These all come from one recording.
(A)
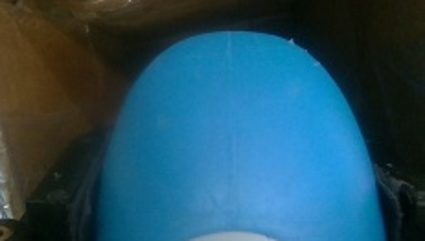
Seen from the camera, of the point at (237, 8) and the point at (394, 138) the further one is the point at (237, 8).
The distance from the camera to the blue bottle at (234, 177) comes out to seven centimetres.
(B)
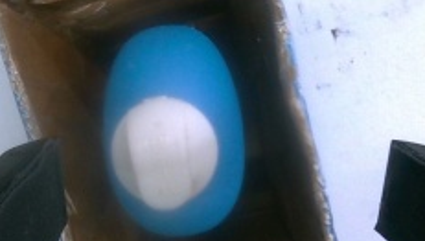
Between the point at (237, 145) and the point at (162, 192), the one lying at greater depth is the point at (237, 145).
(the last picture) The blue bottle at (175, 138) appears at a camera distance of eleven centimetres.
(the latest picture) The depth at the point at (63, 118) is seventeen centimetres.
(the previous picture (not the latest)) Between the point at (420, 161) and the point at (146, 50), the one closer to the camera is the point at (420, 161).
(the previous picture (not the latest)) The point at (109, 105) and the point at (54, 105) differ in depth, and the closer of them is the point at (54, 105).
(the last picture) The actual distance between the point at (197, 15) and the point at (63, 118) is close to fourteen centimetres.
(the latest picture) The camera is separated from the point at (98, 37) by twenty-five centimetres.
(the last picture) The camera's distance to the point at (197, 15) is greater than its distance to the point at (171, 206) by sixteen centimetres.
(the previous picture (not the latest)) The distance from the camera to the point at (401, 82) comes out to ten centimetres.
